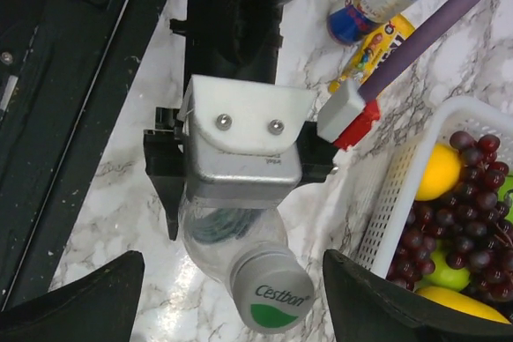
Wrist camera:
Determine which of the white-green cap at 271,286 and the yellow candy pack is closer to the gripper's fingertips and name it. the white-green cap
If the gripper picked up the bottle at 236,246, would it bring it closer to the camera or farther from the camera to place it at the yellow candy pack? farther
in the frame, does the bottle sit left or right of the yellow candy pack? left
